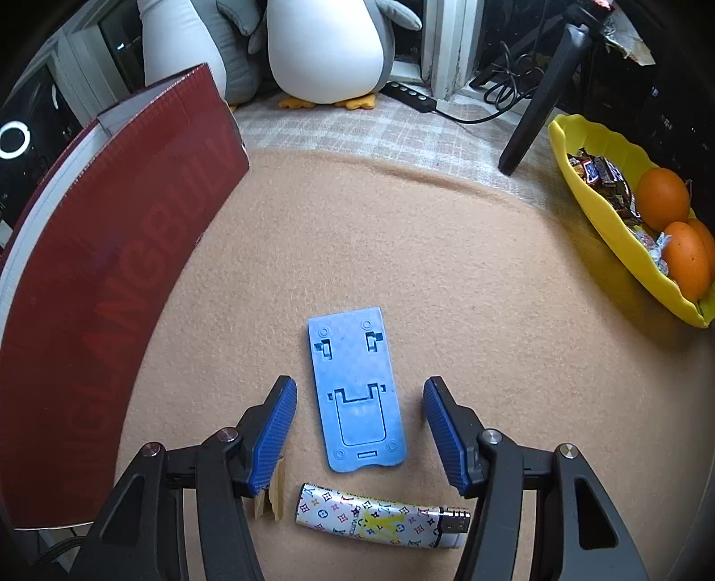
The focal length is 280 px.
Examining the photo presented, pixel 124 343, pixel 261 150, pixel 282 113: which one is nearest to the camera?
pixel 124 343

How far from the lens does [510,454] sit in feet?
0.212

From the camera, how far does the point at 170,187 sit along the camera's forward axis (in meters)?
0.124

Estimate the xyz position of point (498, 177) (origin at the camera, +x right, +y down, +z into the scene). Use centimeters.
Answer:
(11.1, -10.6, 17.9)

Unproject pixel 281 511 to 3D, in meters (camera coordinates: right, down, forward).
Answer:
(-0.038, 0.099, 0.107)

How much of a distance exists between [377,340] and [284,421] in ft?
0.191

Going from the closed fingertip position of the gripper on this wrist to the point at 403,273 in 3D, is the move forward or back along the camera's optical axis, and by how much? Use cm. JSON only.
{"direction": "forward", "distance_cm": 2.2}

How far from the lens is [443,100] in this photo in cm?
23.0

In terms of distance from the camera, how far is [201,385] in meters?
0.133

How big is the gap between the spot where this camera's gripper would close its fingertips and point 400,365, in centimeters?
2.2

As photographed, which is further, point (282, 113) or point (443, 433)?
point (282, 113)

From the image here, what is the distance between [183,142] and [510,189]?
0.750ft

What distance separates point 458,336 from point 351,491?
3.73 inches

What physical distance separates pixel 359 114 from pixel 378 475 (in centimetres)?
28.8

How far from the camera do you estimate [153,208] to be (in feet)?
0.384

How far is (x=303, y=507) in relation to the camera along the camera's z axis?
10.0cm

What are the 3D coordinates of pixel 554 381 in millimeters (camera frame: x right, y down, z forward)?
(111, 40, 124)

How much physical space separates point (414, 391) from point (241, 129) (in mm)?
289

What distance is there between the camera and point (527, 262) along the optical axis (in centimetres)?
15.1

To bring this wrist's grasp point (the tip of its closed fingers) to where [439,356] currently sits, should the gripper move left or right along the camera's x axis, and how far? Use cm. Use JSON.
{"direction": "right", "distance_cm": 4.0}

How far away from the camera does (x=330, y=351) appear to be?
131mm

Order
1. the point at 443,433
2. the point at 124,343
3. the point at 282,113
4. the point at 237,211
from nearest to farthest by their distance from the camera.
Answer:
1. the point at 443,433
2. the point at 124,343
3. the point at 237,211
4. the point at 282,113

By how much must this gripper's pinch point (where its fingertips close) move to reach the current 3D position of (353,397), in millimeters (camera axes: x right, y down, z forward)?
(-3, 3, -6)

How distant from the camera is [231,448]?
7.0cm

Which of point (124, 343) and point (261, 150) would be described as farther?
point (261, 150)

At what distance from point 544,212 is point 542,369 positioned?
120 mm
